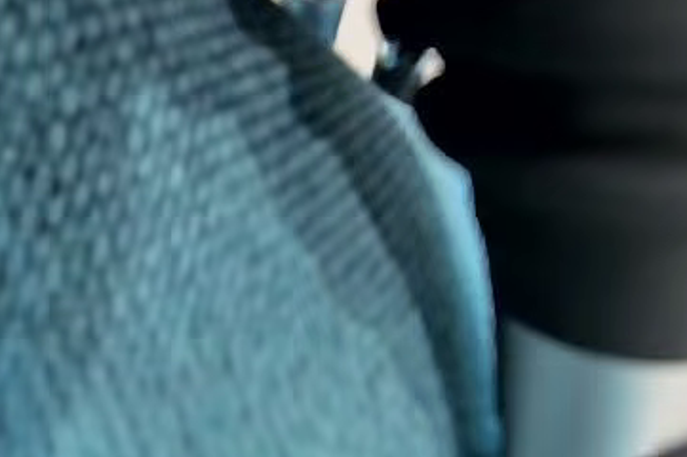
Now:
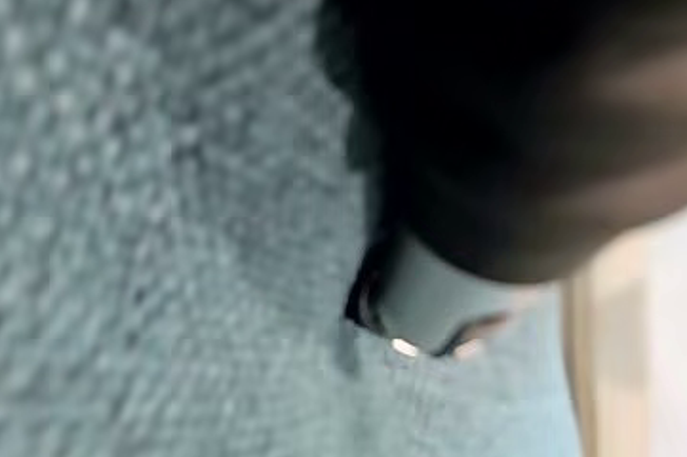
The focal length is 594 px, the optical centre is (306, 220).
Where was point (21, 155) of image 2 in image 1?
moved
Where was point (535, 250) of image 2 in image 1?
on the gripper
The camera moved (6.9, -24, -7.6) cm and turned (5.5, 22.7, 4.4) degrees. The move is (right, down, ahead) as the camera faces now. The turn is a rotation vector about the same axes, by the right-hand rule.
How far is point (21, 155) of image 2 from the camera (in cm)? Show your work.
In image 1: it moved, so can't triangulate
Depth ≈ 5.5 cm
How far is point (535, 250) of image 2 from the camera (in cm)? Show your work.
In image 1: it moves with the camera, so can't triangulate
Depth ≈ 7.1 cm
